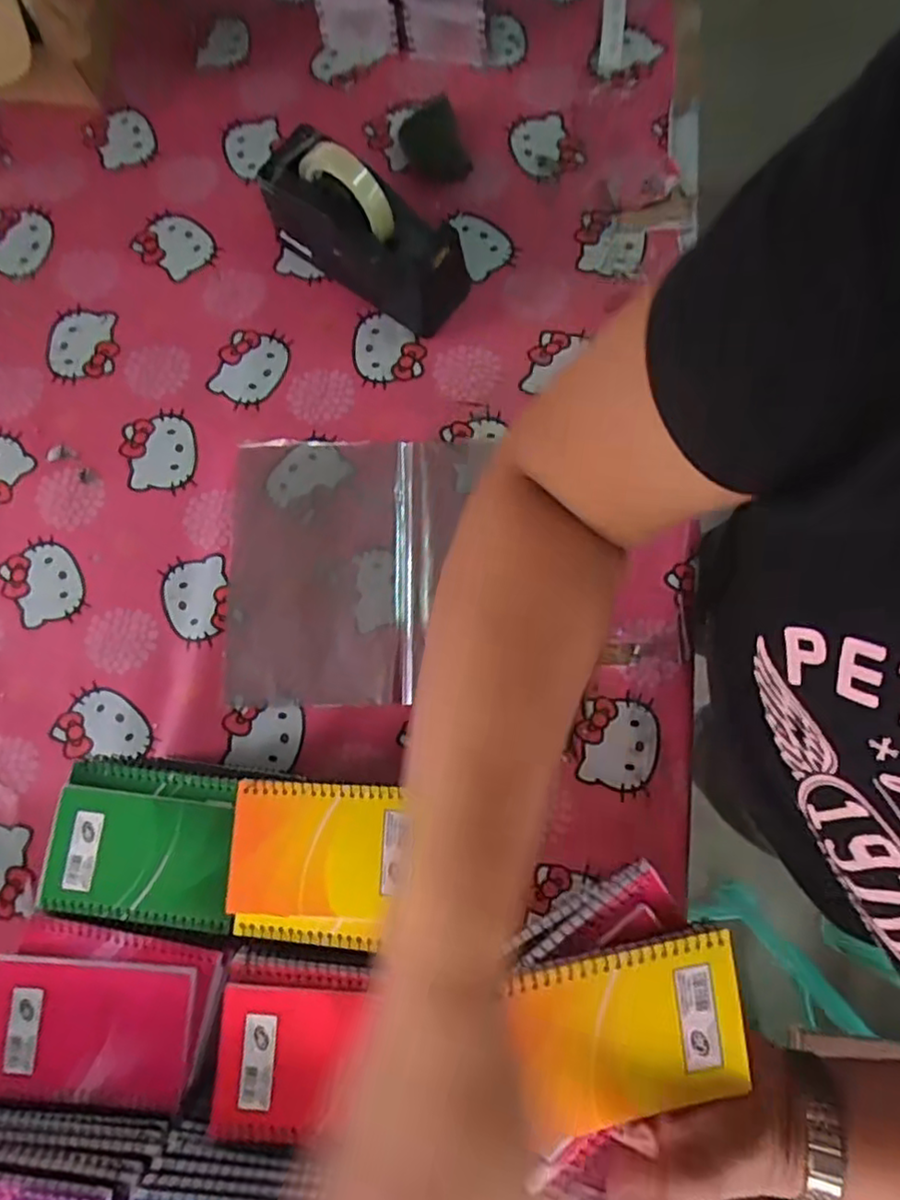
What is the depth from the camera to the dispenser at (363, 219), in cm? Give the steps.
Edges: (266, 161), (460, 304)
Physical span parallel to the image plane ≈ 23.2 cm
Apparent span = √((460 − 266)² + (304 − 161)²) = 241 px
Focal length ≈ 660 px
Depth = focal length × physical span ÷ apparent span = 660 × 23.2 ÷ 241 = 63.5 cm
